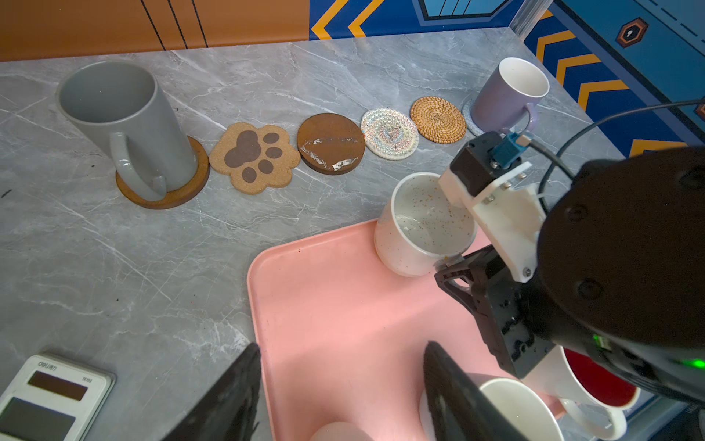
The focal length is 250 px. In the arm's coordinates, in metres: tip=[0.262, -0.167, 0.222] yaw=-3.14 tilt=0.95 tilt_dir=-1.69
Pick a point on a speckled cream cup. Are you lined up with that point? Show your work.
Speckled cream cup: at (423, 225)
Spot straight below the gripper: (311, 355)
Error right in the image ≈ 0.140 m
Error up in the image ≈ 0.143 m
Image right, in the arm's axes = (cos(yaw), sin(yaw)) = (cos(-3.14), sin(-3.14)) = (-1.000, -0.002)
Image up, in the arm's axes = (-sin(yaw), cos(yaw)) = (0.002, -1.000)
Move = error right * image right + error up * image up = 0.140 * (-1.000, -0.002) + 0.143 * (0.002, -1.000) = (-0.140, -0.143) m
Goal = tip + move = (0.262, -0.167) + (-0.140, -0.143) = (0.122, -0.310) m
Length of the move = sqrt((-0.140)^2 + (-0.143)^2) = 0.200 m
Lined up (within 0.02 m)? 0.200 >= 0.02, so no
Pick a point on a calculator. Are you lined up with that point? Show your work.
Calculator: at (50, 397)
Spot straight below the gripper: (311, 355)
Error right in the image ≈ -0.232 m
Error up in the image ≈ -0.030 m
Image right, in the arm's axes = (cos(yaw), sin(yaw)) = (cos(-3.14), sin(-3.14)) = (-1.000, -0.002)
Image up, in the arm's axes = (-sin(yaw), cos(yaw)) = (0.002, -1.000)
Move = error right * image right + error up * image up = -0.232 * (-1.000, -0.002) + (-0.030) * (0.002, -1.000) = (0.232, 0.030) m
Goal = tip + move = (0.262, -0.167) + (0.232, 0.030) = (0.494, -0.137) m
Length of the move = sqrt(0.232^2 + 0.030^2) = 0.234 m
Lined up (within 0.02 m)? 0.234 >= 0.02, so no
